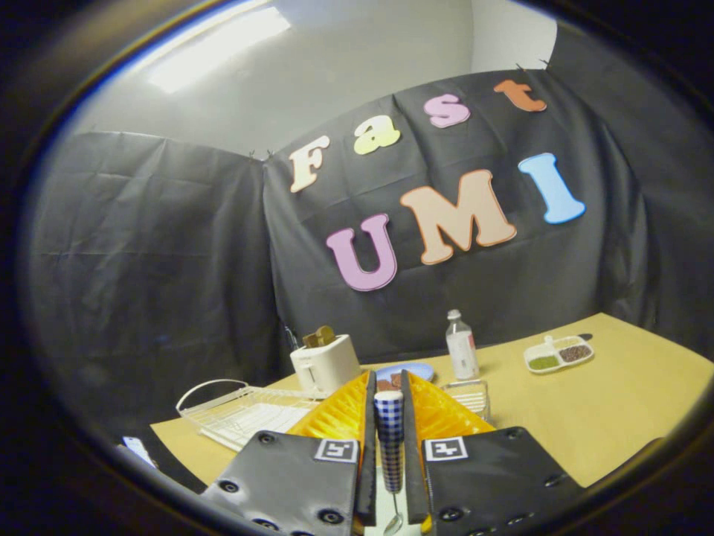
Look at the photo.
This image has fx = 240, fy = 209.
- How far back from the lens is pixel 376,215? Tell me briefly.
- Measured from the camera, pixel 376,215 is 104.8 cm away.
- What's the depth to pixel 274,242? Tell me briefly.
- The z-distance from the camera to pixel 274,242 is 128.7 cm.
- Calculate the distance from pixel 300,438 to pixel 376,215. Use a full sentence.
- Measured in 3D, the distance from pixel 300,438 to pixel 376,215 is 104.4 cm.
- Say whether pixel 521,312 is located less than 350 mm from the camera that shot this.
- no
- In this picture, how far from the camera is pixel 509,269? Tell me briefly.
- The camera is separated from pixel 509,269 by 75.0 cm.
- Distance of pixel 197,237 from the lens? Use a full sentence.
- From where the picture was taken, pixel 197,237 is about 96.2 cm away.
